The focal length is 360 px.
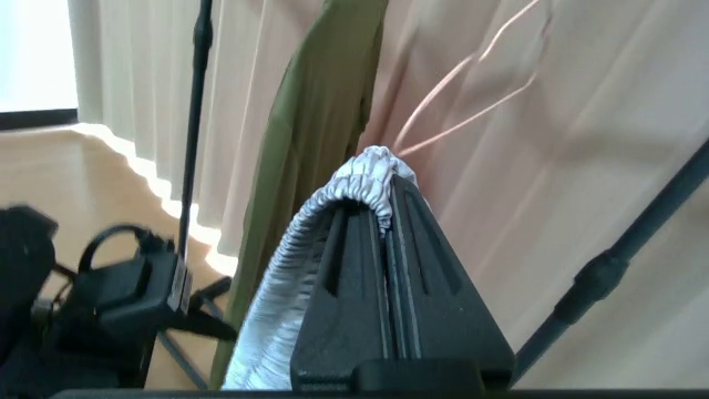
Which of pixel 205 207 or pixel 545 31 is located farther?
pixel 205 207

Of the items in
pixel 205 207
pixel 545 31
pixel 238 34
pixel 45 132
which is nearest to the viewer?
pixel 545 31

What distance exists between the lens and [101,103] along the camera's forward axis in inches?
51.26

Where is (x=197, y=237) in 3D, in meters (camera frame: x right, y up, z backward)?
(-0.555, -0.131, -1.279)

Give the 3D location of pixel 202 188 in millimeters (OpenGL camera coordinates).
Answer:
(-489, 39, -1159)

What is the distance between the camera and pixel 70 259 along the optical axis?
1099 mm

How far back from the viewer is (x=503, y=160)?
24.46 inches

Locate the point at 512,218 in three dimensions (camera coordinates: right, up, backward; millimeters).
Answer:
(285, -32, -647)

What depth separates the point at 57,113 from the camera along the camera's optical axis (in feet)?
5.091

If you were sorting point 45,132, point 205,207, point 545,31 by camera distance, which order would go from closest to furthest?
point 545,31 → point 205,207 → point 45,132

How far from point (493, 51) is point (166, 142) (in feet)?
3.294

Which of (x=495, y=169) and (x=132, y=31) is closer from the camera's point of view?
(x=495, y=169)

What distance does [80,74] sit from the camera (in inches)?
49.98

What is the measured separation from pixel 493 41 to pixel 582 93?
153 mm

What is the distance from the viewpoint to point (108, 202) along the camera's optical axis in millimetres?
1319

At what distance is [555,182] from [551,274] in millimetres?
176

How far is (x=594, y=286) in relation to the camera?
1.242 feet

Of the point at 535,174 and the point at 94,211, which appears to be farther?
the point at 94,211

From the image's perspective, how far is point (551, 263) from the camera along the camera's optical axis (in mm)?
643

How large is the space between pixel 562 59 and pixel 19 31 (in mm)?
1767

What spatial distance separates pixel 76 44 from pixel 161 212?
0.628 m

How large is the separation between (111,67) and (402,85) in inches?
40.49

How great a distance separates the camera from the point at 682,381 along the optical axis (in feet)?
2.012
